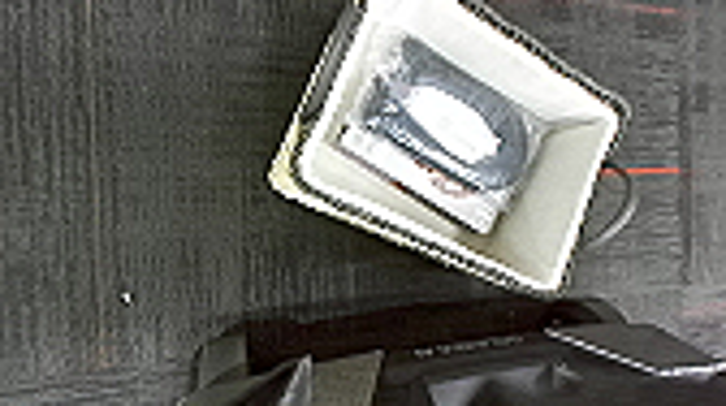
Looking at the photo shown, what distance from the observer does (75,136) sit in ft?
1.571

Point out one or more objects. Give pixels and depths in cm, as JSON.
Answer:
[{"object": "dark carpet floor", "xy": [131, 161], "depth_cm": 49.9}, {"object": "basket", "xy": [563, 183], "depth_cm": 54.3}]

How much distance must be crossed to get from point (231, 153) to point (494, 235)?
1.371 ft

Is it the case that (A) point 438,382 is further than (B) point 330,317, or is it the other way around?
(B) point 330,317

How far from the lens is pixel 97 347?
0.492 m

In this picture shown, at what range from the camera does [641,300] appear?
779 millimetres

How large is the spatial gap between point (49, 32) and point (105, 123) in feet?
0.398

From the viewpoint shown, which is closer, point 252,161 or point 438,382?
point 438,382

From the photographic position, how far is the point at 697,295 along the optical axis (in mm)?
827

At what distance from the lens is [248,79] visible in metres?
0.540

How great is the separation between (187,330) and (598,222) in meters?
0.740

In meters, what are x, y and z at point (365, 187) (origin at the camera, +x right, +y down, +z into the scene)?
(0.011, -0.038, 0.576)

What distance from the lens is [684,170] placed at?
808mm

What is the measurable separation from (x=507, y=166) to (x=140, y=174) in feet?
1.673

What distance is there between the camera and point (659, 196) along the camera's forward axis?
78.8 centimetres

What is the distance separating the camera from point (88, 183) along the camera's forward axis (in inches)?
19.07

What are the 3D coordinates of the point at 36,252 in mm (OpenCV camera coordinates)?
(-392, 48, 469)
